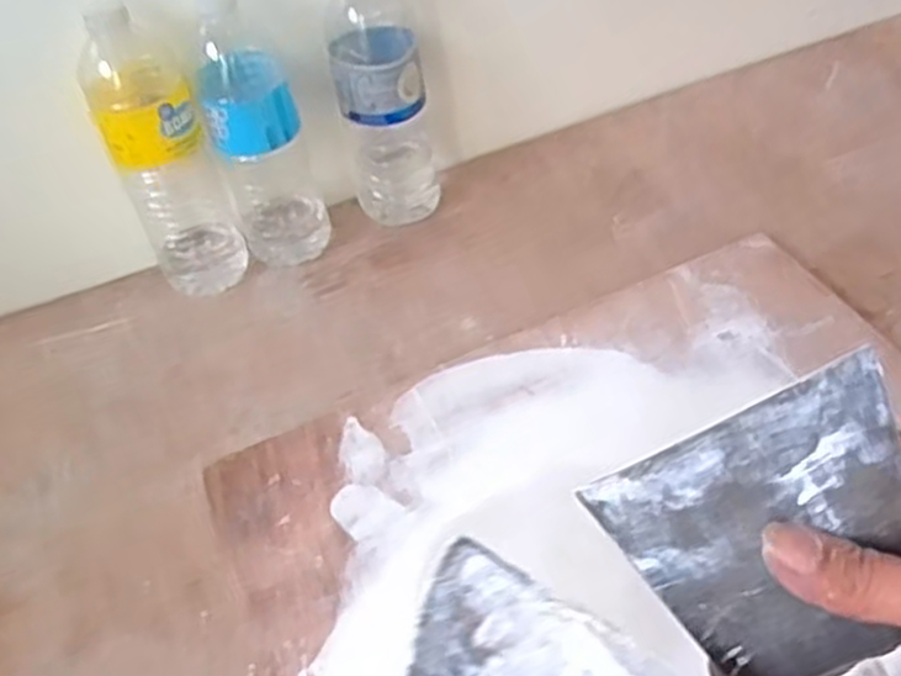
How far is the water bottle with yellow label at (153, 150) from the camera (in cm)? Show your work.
Endpoints: (104, 6), (219, 293)
Actual size: about 25.7 cm
Apparent size = sqrt((219 - 104)^2 + (293 - 6)^2) = 309 px
Focal length: about 940 px
Depth = focal length * actual size / apparent size = 940 * 25.7 / 309 = 78.2 cm
